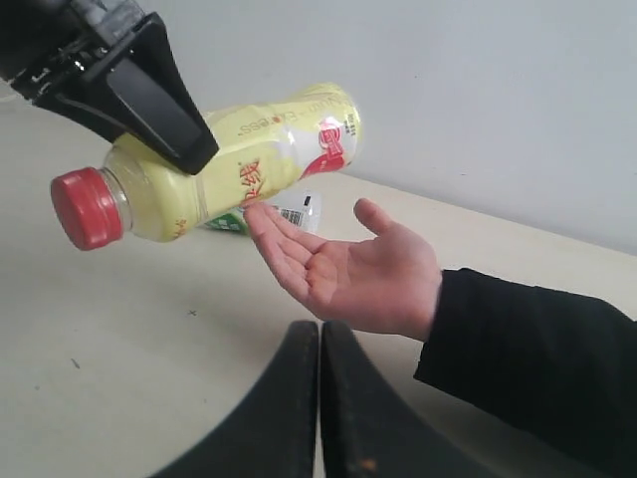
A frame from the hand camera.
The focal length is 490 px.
[request] Depth to pixel (257, 348), please. Give it in meters. Answer in a sentence.
[reply] From where the picture was taken, pixel (257, 348) is about 0.437 m away.
[request] Could you estimate how far pixel (277, 440) is from the camera (meters)? Answer in a sentence.
[reply] The camera's distance to pixel (277, 440) comes out to 0.069 m.
[request] Estimate how far from the lens pixel (522, 107) is. Give it in meters. Answer in a sentence.
[reply] The estimated depth of pixel (522, 107) from the camera is 0.624 m.
[request] Which is at less depth: pixel (36, 141) or pixel (157, 451)? Answer in a sentence.
[reply] In the comparison between pixel (36, 141) and pixel (157, 451), the closer to the camera is pixel (157, 451).
[request] Does pixel (579, 271) appear deeper in the image than pixel (250, 428)?
[reply] Yep.
[request] Distance from pixel (250, 428) to pixel (522, 107) (meters)? Answer in a sentence.
[reply] A string stretched from pixel (522, 107) to pixel (250, 428) would measure 0.638 m.
